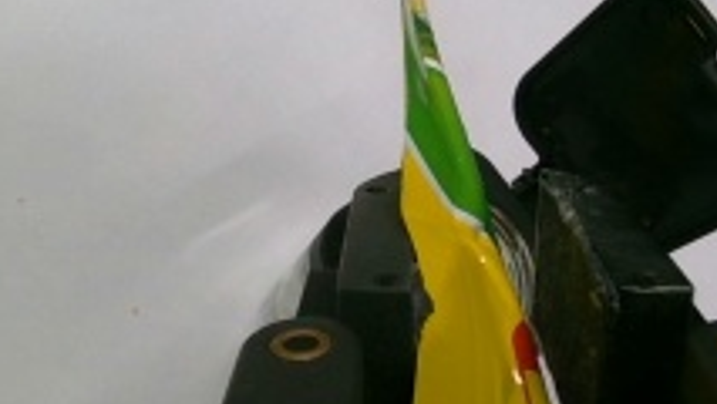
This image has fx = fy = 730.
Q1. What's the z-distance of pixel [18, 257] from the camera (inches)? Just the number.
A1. 10.5

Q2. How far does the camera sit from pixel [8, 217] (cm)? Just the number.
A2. 27.0

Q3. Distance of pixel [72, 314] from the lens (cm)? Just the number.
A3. 26.5

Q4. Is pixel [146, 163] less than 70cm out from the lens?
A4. yes

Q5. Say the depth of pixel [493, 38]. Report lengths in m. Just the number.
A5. 0.378

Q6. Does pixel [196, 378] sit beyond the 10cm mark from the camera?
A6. yes

